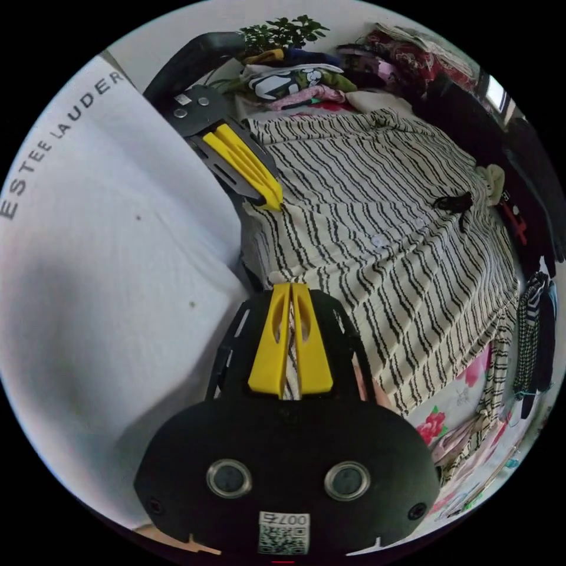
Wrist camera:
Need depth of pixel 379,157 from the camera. 266 millimeters
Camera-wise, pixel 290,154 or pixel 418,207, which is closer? Pixel 418,207
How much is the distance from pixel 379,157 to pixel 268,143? 261 millimeters
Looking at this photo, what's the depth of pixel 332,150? 283 millimeters
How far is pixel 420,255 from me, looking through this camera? 218 millimeters
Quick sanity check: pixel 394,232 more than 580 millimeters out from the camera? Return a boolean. False
